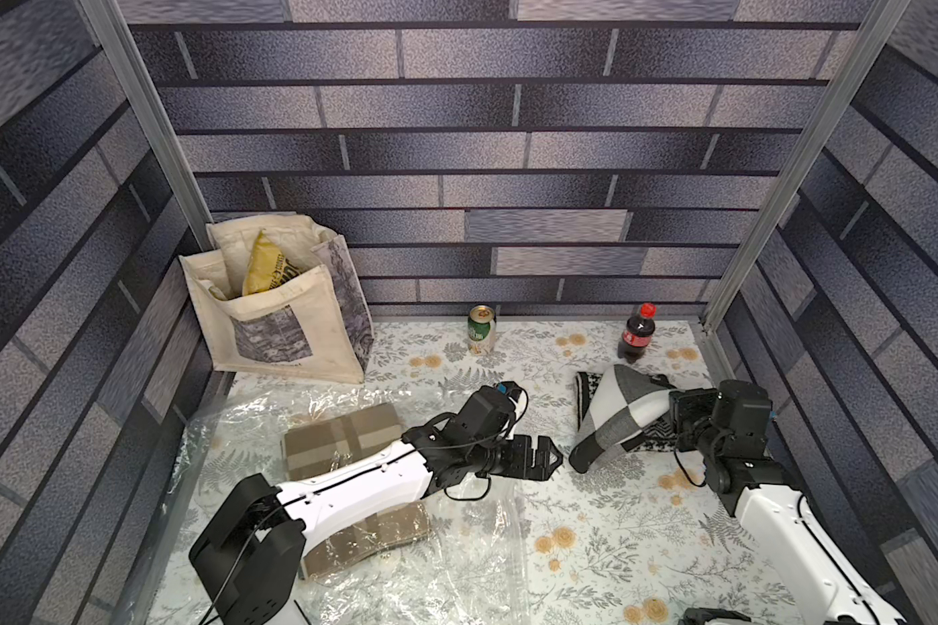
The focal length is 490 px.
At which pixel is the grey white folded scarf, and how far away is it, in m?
(628, 404), 0.894 m
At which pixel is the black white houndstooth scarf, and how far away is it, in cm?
(657, 440), 98.5 cm
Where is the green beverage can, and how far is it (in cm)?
(482, 320), 108.5 cm
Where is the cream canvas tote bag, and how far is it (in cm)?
(318, 326), 101.1 cm
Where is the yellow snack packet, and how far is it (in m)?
(268, 269), 0.996 m
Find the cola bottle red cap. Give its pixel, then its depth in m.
(636, 340), 1.077 m
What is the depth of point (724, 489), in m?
0.608
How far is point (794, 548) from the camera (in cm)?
49.8
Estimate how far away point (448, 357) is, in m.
1.160
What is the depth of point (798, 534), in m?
0.508
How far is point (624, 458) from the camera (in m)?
0.985
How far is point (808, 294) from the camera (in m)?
0.933
